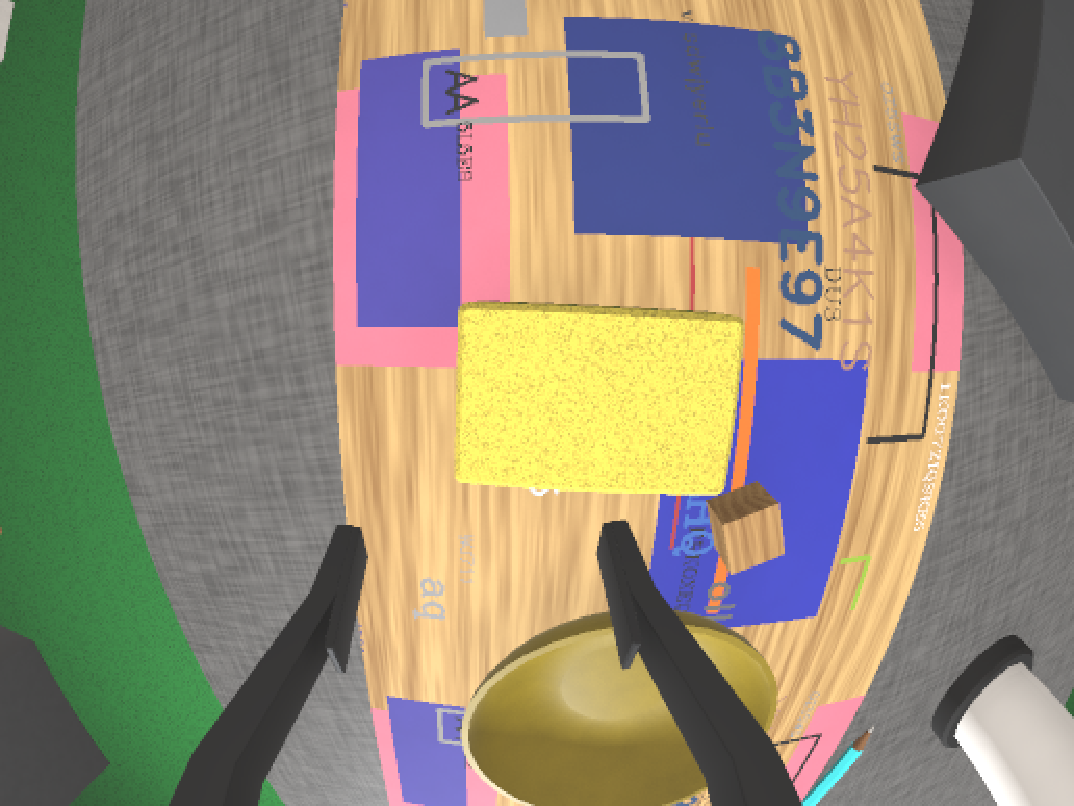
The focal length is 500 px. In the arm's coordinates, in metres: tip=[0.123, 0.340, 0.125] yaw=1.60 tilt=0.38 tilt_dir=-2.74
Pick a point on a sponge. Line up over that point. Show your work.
Sponge: at (596, 396)
Spot straight below the gripper: (506, 462)
Gap right in the picture ~ 0.031 m
Gap up in the picture ~ 0.033 m
Picture right, in the arm's axes = (cos(yaw), sin(yaw)) = (cos(1.60), sin(1.60)) = (-0.029, 1.000)
Picture up, in the arm's axes = (-sin(yaw), cos(yaw)) = (-1.000, -0.029)
Move = gap right * picture right + gap up * picture up = 0.031 * (-0.029, 1.000) + 0.033 * (-1.000, -0.029) = (-0.034, 0.030) m
Target = tip + move = (0.123, 0.340) + (-0.034, 0.030) = (0.089, 0.370) m
Length of the move = sqrt((-0.034)**2 + 0.030**2) = 0.045 m
Lined up to begin with (within 0.02 m)? 0.045 >= 0.02, so no
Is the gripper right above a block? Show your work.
Block: at (746, 527)
Spot straight below the gripper: (506, 462)
Gap right in the picture ~ 0.091 m
Gap up in the picture ~ -0.020 m
Picture right, in the arm's axes = (cos(yaw), sin(yaw)) = (cos(1.60), sin(1.60)) = (-0.029, 1.000)
Picture up, in the arm's axes = (-sin(yaw), cos(yaw)) = (-1.000, -0.029)
Move = gap right * picture right + gap up * picture up = 0.091 * (-0.029, 1.000) + (-0.020) * (-1.000, -0.029) = (0.017, 0.092) m
Target = tip + move = (0.123, 0.340) + (0.017, 0.092) = (0.140, 0.432) m
Length of the move = sqrt(0.017**2 + 0.092**2) = 0.094 m
Lined up (within 0.02 m)? 0.094 >= 0.02, so no
